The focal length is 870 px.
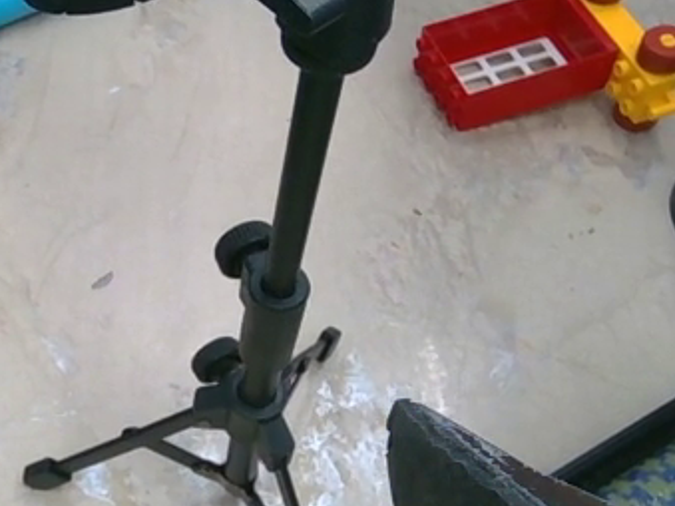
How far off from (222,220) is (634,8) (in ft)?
1.140

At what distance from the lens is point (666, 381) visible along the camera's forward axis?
1.539 ft

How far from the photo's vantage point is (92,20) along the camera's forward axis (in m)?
0.572

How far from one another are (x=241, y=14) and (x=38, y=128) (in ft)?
0.547

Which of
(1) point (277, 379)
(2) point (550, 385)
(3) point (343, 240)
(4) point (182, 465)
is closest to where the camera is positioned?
(1) point (277, 379)

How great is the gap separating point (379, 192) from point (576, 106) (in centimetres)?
15.2

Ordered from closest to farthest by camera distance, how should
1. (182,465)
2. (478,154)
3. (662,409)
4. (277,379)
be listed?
(277,379)
(182,465)
(662,409)
(478,154)

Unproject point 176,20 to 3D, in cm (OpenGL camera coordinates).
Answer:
(-11.0, 15.6, -58.4)

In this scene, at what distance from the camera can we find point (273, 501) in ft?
1.284

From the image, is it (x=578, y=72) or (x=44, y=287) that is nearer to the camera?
(x=44, y=287)

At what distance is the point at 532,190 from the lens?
536 millimetres

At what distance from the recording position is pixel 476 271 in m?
0.493

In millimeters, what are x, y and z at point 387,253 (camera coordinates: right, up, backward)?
(25, -1, -490)

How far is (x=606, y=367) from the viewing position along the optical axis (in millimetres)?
468

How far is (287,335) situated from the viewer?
276 mm

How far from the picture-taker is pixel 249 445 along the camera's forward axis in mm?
330

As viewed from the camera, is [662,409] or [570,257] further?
[570,257]

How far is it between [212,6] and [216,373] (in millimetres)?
340

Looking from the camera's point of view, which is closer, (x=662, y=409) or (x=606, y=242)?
(x=662, y=409)

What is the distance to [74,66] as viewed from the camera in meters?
0.543

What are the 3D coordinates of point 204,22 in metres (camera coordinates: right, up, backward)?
(-0.091, 0.154, -0.586)

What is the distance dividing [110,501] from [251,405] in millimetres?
113

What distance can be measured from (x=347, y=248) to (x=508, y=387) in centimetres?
11.2
